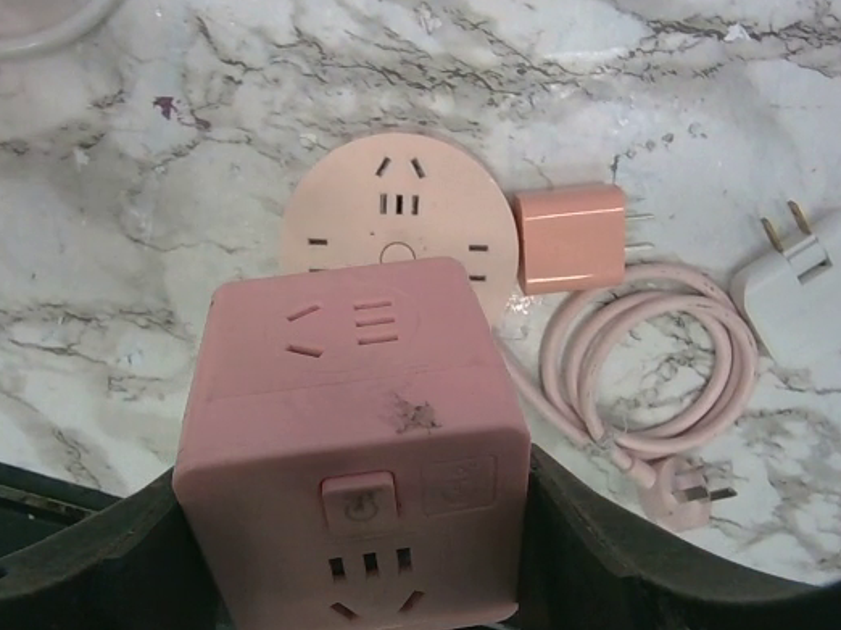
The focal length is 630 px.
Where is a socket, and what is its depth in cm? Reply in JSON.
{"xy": [393, 195], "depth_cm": 25.2}
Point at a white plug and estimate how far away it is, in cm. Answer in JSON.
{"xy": [830, 284], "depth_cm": 27.7}
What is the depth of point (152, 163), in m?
0.28
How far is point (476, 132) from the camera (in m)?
0.27
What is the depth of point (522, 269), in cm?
26.7
